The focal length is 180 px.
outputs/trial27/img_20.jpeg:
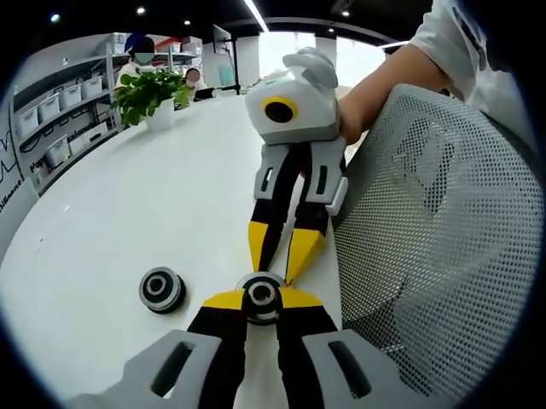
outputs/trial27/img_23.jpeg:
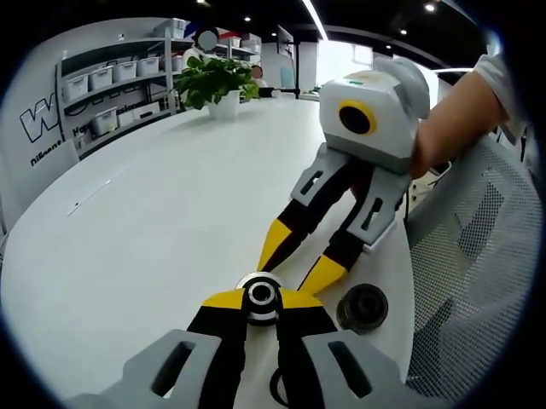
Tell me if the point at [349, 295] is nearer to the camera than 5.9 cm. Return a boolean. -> False
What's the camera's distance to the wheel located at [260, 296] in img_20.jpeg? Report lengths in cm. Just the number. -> 12.4
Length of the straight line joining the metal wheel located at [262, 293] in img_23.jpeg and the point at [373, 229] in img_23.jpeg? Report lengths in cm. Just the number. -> 8.9
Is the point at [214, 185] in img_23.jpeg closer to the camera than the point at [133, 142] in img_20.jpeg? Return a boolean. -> True
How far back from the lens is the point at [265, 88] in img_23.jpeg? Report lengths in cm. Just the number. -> 156.1
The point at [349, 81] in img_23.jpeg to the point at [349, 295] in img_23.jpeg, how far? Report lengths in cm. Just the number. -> 15.2
